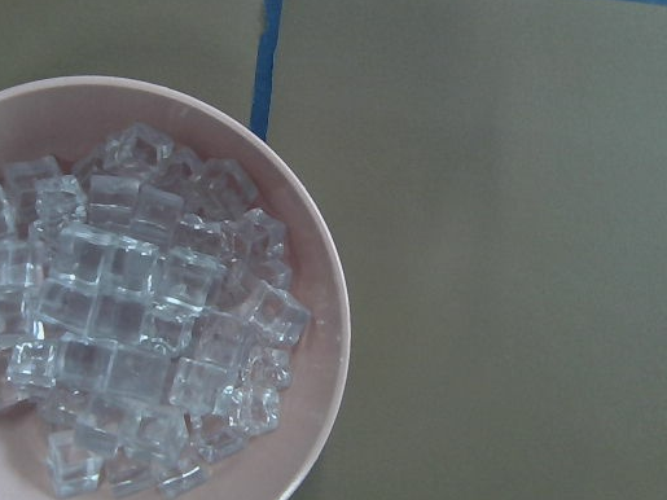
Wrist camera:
Hey, how wide's the ice at (74, 468) in cm? Reply in plain English. Answer: Approximately 2.4 cm.
From this vantage point, how far off is the ice at (74, 468) in cm? Reply in plain English. Answer: Approximately 28.3 cm.
